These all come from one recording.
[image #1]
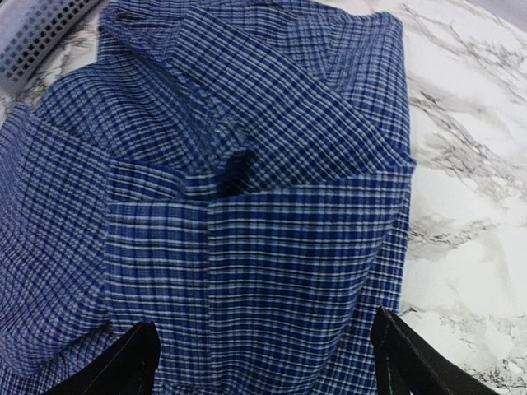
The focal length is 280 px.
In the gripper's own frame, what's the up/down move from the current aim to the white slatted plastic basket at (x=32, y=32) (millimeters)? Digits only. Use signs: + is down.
-161
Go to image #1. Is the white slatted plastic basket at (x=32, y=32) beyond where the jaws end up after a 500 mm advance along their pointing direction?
No.
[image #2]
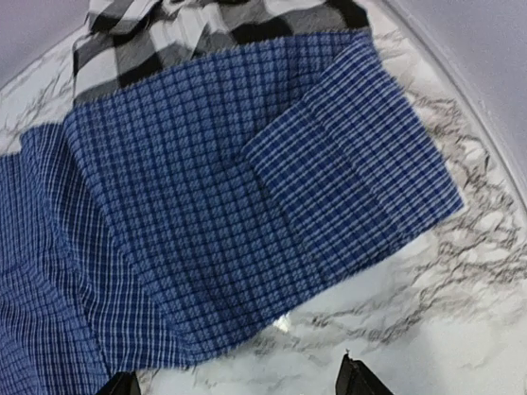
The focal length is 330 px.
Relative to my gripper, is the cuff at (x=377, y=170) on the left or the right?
right
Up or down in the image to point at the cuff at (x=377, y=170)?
up
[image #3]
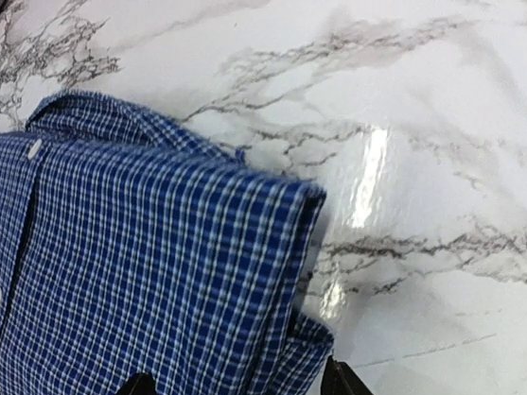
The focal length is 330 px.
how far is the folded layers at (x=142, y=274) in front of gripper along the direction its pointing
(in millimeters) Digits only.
40
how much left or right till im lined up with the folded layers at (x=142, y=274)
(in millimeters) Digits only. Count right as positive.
-34
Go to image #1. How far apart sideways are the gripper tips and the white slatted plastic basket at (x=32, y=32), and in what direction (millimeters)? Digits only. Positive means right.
-259
